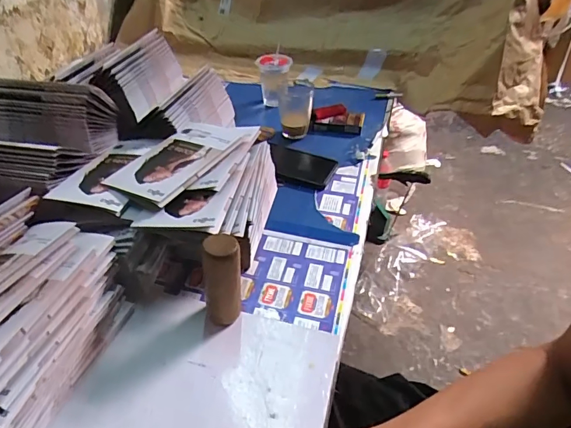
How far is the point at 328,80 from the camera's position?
0.96 m

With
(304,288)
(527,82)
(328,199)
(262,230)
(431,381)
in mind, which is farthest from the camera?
(431,381)

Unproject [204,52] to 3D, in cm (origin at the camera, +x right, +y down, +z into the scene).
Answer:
(-20.2, -40.2, 104.9)

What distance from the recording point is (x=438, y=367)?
51.92 inches

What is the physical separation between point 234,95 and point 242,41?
0.22 m

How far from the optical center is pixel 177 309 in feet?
1.65

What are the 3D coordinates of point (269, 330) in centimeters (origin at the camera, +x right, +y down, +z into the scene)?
(-1.9, 13.0, 48.0)

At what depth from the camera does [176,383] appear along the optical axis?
433 millimetres

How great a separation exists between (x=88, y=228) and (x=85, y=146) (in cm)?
17.1

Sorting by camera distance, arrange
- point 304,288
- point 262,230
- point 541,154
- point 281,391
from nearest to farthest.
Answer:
point 281,391
point 304,288
point 262,230
point 541,154

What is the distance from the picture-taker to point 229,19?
1009 mm

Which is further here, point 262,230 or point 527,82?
point 527,82

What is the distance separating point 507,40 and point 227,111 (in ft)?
1.82

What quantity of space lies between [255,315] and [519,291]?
1.34 metres

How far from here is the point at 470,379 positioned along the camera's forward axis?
418mm

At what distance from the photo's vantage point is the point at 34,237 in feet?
1.40

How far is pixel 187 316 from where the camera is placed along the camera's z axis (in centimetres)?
49.5

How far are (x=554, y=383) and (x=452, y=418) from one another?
9.1 centimetres

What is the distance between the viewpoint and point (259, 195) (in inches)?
22.31

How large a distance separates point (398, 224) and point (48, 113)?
1421 mm

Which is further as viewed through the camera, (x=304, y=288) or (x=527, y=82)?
(x=527, y=82)

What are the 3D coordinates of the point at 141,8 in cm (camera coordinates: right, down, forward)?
(-36.9, -52.5, 106.7)

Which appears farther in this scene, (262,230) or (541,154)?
(541,154)
